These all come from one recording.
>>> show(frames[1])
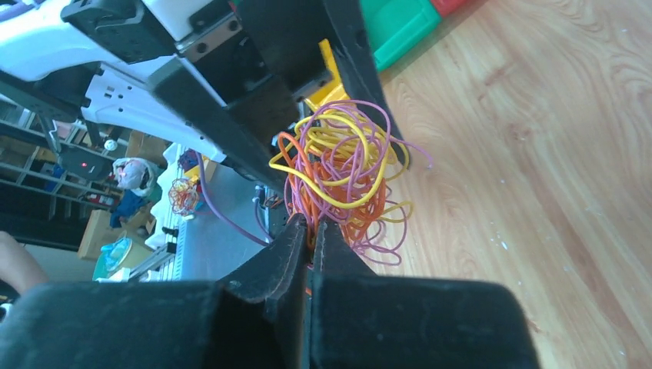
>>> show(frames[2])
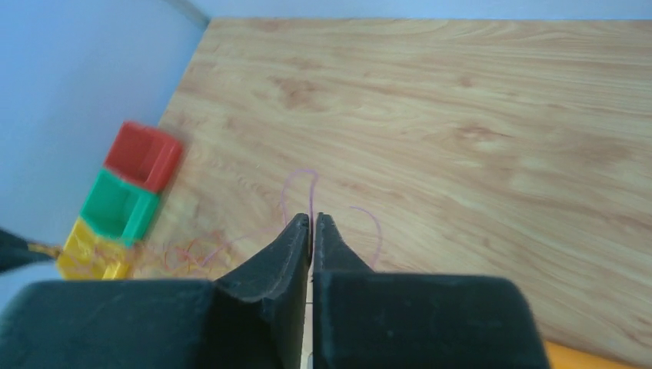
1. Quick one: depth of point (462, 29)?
About 43.0 cm.
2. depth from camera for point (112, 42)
Estimated at 75.2 cm.
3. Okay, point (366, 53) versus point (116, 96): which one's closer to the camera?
Closer: point (366, 53)
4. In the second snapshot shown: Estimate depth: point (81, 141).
The camera is 77.0 cm from point (81, 141).
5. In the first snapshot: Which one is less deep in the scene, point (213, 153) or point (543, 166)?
It looks like point (543, 166) is nearer.
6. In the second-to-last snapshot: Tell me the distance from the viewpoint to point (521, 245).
About 32.5 cm.
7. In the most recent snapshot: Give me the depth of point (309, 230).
It's about 12.0 cm away.
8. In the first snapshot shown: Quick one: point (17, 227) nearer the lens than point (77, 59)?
no
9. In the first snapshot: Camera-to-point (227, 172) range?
Maybe 83.1 cm.
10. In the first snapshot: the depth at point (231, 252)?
Somewhere near 68.5 cm.
